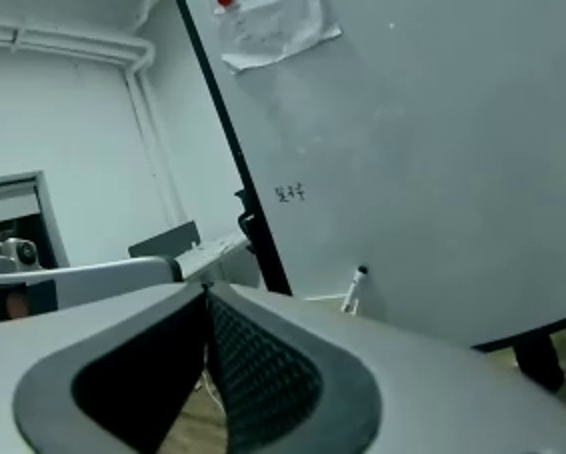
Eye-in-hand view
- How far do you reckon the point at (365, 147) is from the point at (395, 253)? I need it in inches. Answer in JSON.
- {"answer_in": 6.6}
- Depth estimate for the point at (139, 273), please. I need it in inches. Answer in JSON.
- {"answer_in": 5.5}
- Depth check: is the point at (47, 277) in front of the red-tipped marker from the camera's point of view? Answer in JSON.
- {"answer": null}
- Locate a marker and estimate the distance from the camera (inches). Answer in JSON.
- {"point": [355, 285], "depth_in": 20.0}
